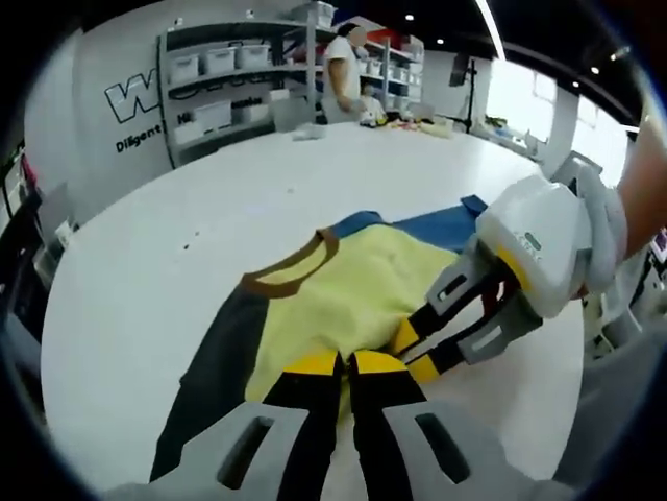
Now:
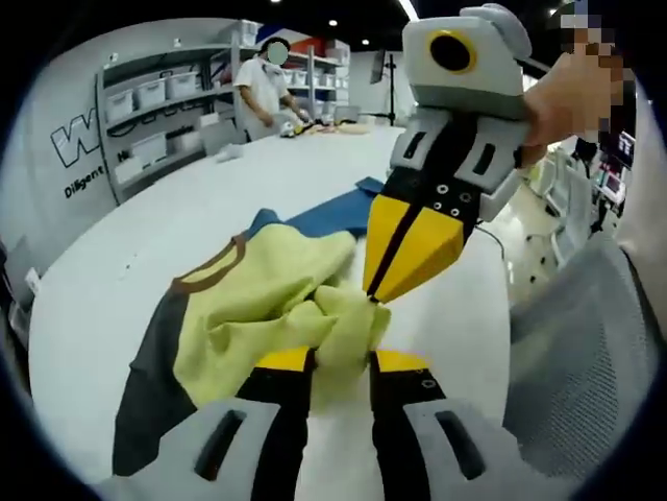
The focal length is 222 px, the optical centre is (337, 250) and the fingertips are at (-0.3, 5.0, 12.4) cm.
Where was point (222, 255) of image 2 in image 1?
[307, 251]
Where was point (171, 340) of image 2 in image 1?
[245, 356]
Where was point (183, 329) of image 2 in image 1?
[262, 344]
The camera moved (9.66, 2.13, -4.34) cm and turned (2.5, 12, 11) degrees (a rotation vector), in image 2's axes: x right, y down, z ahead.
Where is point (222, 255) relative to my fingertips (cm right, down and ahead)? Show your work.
In image 1: (307, 251)
Lens distortion: too large to triangulate
Estimated depth ≈ 30.9 cm
Right of the camera ≈ -17.7 cm
Down from the camera ≈ 0.8 cm
From the fingertips = (right, down, depth) - fingertips = (-17.7, 0.8, 30.9) - (-0.3, 5.0, 12.4) = (-17.4, -4.2, 18.5) cm
Would the fingertips close on that exact spot? no
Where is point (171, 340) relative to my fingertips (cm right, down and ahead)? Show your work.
In image 1: (245, 356)
Lens distortion: too large to triangulate
Estimated depth ≈ 18.6 cm
Right of the camera ≈ -19.2 cm
Down from the camera ≈ 10.4 cm
From the fingertips = (right, down, depth) - fingertips = (-19.2, 10.4, 18.6) - (-0.3, 5.0, 12.4) = (-18.9, 5.4, 6.2) cm
Would the fingertips close on that exact spot? no
